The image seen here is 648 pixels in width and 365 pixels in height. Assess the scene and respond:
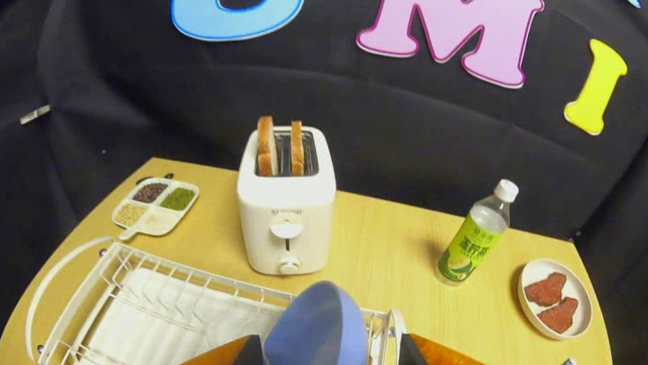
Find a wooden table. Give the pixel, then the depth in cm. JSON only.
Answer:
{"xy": [384, 248], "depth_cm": 47.7}

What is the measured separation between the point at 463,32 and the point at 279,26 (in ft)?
1.131

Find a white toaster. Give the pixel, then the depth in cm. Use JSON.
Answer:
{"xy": [285, 204], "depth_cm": 33.1}

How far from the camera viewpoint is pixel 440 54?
0.475 m

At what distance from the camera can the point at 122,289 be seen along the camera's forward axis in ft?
1.107

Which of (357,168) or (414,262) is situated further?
(357,168)

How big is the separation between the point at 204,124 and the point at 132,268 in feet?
1.330

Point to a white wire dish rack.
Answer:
[154, 319]

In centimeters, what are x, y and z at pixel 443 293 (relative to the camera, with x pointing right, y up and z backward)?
(19.1, -19.7, -39.8)

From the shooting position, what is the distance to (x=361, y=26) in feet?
1.524

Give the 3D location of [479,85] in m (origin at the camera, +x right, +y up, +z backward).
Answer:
(0.308, 0.240, -0.499)

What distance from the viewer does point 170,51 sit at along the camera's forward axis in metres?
0.516

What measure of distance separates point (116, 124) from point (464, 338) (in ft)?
3.248

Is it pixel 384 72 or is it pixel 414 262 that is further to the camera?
pixel 384 72

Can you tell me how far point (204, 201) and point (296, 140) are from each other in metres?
0.265

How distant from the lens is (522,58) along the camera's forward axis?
43.9 centimetres

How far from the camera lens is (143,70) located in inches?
21.48

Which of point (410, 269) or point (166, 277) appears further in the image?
point (410, 269)

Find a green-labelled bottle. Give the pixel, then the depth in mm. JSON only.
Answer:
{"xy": [475, 235], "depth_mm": 353}

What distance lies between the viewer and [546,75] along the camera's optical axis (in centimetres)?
44.6

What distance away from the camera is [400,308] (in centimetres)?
37.6
